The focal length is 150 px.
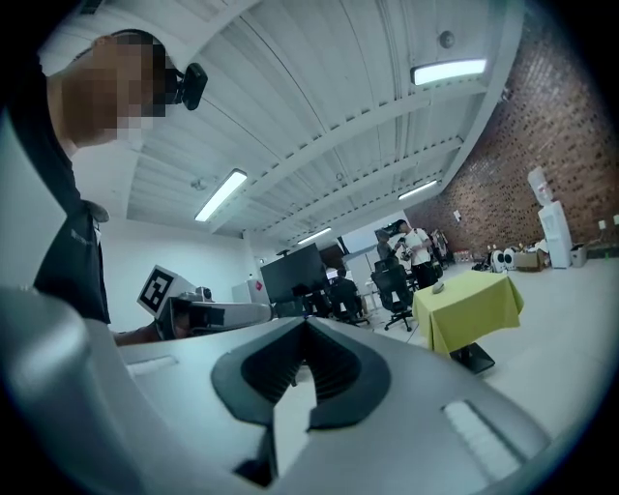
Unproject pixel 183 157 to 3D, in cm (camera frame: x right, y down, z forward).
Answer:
(-155.5, -109.6, 132.3)

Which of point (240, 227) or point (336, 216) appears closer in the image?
point (240, 227)

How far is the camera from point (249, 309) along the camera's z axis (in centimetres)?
17.2

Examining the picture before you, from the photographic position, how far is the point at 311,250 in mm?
2217

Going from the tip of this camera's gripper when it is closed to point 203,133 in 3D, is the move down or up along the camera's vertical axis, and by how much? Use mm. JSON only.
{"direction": "up", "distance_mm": 1301}

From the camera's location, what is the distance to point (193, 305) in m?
0.154

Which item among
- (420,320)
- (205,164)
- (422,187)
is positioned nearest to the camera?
(420,320)

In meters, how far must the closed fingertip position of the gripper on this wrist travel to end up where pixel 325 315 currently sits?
3.258

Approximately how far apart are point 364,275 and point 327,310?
2.663 metres

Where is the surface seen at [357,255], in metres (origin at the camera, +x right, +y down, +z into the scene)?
(1.841, 0.413, 5.229)

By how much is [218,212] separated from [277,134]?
192.9cm

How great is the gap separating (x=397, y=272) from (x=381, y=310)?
166.1cm

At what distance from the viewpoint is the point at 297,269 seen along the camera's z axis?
230.9cm

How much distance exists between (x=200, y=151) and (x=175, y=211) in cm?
143.5

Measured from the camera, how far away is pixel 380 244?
2700 mm

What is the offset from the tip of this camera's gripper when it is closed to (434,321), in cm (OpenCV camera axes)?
(79.2, 42.3, 56.1)

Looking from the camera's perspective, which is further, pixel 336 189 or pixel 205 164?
pixel 336 189

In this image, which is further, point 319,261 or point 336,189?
point 336,189

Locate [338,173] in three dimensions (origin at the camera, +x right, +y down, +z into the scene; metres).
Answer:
(0.593, -1.394, 2.657)

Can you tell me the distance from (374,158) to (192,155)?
297.9 centimetres

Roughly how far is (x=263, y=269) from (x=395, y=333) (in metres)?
2.485

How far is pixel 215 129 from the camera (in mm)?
1203

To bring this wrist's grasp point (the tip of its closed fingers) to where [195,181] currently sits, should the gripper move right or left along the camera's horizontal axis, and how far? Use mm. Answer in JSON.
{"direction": "left", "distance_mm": 1352}

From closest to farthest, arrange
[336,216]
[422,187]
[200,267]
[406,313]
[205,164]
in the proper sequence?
[205,164] < [406,313] < [200,267] < [422,187] < [336,216]

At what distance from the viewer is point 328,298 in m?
2.827

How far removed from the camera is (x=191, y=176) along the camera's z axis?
5.404 feet

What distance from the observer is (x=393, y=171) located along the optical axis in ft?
8.808
